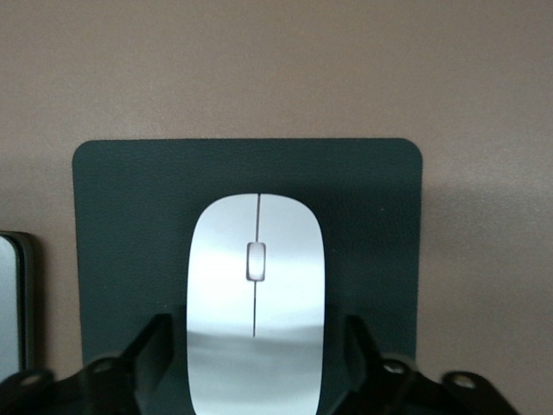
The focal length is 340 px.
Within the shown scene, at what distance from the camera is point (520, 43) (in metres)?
0.150

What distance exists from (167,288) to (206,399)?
0.052m

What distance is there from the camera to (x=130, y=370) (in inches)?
4.52

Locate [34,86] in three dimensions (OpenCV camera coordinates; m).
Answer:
(-0.114, -0.058, 0.155)

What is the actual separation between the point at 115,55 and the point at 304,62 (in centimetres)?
8.7

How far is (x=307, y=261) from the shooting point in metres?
0.141

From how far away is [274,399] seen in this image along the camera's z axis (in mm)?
142

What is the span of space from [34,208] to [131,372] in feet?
0.323

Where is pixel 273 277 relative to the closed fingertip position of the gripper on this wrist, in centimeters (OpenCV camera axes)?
(0.8, -3.4, -2.4)

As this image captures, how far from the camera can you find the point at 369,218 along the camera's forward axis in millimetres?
156

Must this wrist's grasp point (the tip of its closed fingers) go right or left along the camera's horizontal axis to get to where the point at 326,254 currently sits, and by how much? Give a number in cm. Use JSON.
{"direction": "right", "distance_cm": 3.2}

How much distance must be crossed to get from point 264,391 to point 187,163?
4.16 inches

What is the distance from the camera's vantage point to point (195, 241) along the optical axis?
14.1cm

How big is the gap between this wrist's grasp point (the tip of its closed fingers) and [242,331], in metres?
0.028

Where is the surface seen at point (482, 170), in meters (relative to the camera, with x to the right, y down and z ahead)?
(0.095, -0.019, 0.155)

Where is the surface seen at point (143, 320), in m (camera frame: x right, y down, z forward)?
(-0.066, 0.053, 0.161)

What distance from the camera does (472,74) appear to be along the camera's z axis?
0.497ft

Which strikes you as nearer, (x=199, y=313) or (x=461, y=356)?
(x=199, y=313)

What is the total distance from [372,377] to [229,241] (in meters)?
0.073

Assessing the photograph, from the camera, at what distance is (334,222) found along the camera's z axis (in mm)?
157

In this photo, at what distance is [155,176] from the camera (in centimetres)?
15.6

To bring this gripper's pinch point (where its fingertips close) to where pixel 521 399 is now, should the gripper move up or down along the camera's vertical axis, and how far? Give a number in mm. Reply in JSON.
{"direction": "down", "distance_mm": 29}

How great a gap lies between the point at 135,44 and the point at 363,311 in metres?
0.164
